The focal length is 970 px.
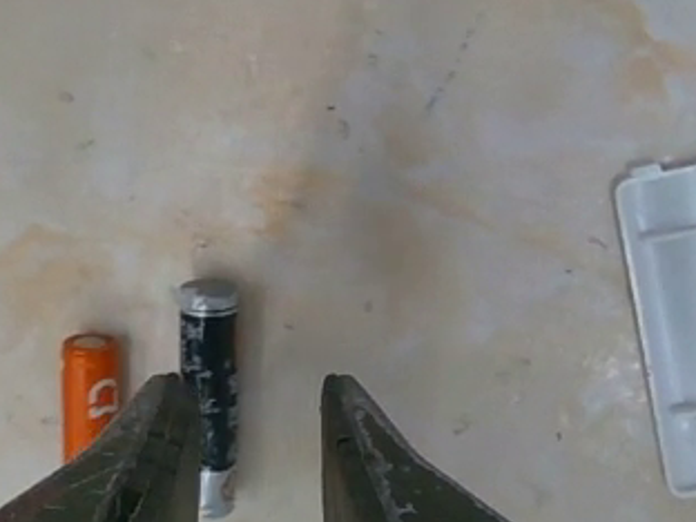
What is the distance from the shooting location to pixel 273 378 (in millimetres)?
171

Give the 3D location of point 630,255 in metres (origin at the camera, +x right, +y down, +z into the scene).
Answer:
(0.045, -0.001, 0.159)

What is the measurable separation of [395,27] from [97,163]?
0.056 m

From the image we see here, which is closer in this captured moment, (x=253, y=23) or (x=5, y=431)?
(x=253, y=23)

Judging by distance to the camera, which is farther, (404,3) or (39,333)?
(39,333)

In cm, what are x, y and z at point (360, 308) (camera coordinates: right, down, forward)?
(0.2, 0.8, 16.6)

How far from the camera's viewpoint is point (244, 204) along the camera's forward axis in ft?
0.538

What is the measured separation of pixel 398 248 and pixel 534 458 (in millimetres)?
44

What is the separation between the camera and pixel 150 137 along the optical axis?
0.163 m

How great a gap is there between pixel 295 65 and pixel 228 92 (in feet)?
0.040

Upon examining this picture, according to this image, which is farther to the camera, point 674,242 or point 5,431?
point 5,431

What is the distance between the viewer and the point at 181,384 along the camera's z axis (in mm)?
135

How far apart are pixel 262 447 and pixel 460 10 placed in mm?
83

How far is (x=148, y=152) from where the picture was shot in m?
0.164

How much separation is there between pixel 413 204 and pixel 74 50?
0.063m

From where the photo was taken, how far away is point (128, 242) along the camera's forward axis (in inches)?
6.61

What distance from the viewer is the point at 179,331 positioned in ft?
0.562

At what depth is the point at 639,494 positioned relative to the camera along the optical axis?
0.169 m

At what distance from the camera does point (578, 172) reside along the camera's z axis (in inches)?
6.18

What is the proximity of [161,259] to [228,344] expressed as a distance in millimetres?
20

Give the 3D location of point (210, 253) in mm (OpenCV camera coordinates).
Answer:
(-24, -1, 167)
